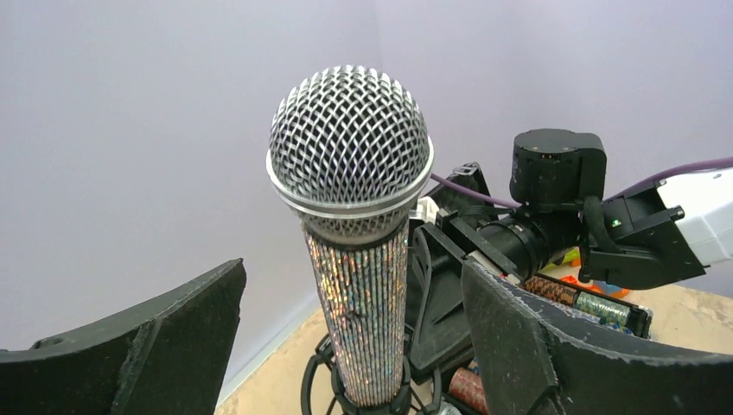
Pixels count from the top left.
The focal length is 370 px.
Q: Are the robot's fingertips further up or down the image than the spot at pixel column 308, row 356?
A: up
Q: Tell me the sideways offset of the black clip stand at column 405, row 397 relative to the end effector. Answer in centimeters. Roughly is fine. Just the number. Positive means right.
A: 3
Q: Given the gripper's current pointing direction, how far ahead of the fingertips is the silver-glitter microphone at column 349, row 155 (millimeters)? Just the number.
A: 7
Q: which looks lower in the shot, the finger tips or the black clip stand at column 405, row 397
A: the black clip stand at column 405, row 397
